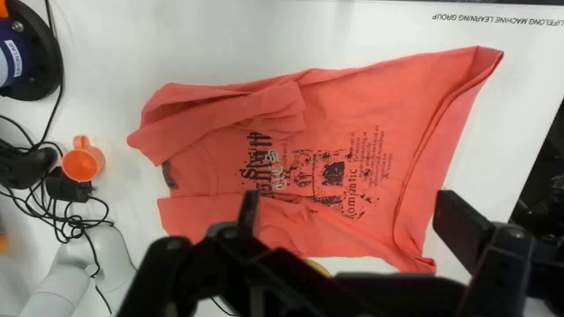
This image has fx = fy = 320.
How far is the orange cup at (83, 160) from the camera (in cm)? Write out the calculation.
Physical span ≈ 6.3 cm
Endpoints: (73, 179), (92, 146)
Span in pixels = √((92 − 73)² + (179 − 146)²) = 38 px
Depth = focal length × physical span / span in pixels = 320 × 6.3 / 38 = 53.1 cm
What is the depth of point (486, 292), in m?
0.079
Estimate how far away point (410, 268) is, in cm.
60.7
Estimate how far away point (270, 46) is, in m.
0.461
